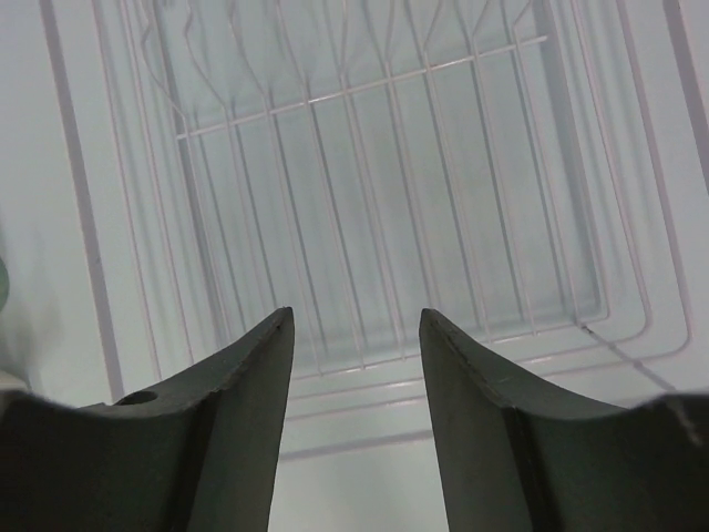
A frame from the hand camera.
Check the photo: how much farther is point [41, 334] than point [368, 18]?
0.054 m.
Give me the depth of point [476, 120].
0.294 m.
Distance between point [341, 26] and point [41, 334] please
0.339 m.
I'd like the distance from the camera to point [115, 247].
0.338 m.
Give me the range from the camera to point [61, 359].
0.352 m.
